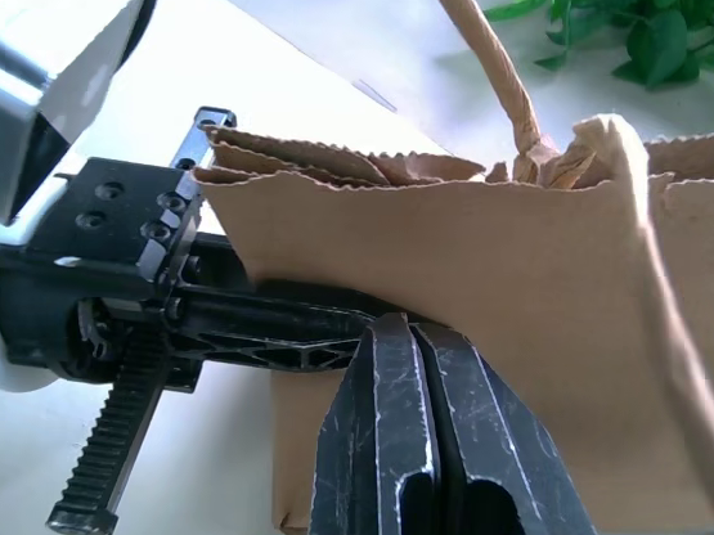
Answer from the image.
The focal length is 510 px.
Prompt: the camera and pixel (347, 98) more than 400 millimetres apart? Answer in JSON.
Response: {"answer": false}

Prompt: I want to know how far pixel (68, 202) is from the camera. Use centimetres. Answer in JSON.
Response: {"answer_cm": 12.4}

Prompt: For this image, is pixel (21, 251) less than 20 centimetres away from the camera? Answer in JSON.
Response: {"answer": true}

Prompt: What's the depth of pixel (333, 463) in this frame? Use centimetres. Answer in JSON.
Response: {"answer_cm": 6.1}

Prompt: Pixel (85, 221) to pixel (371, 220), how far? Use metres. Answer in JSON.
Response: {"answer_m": 0.073}

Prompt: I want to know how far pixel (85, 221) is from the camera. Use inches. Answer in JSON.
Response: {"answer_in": 4.8}

